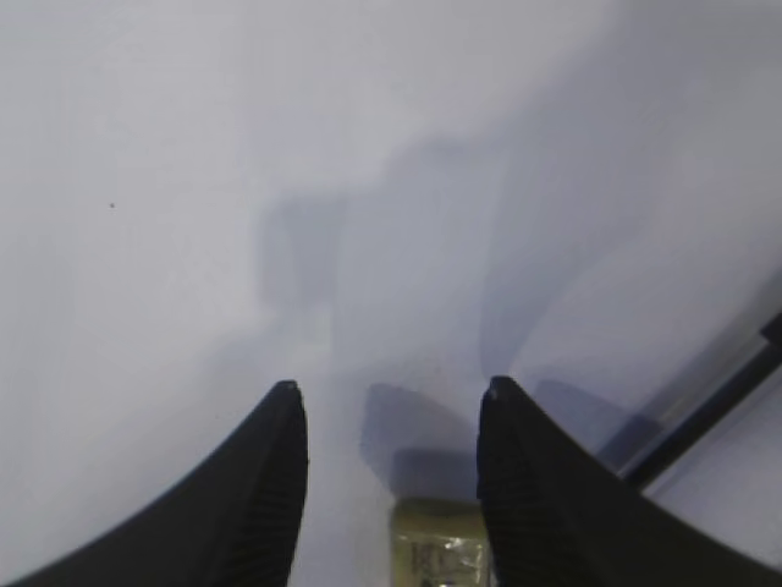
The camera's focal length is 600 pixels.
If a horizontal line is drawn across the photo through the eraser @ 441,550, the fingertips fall above it.
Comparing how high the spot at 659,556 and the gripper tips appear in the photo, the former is lower.
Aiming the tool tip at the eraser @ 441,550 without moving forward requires 0.012 m to the right and 0.038 m down.
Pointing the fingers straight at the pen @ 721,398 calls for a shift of 0.070 m to the right and 0.004 m down.
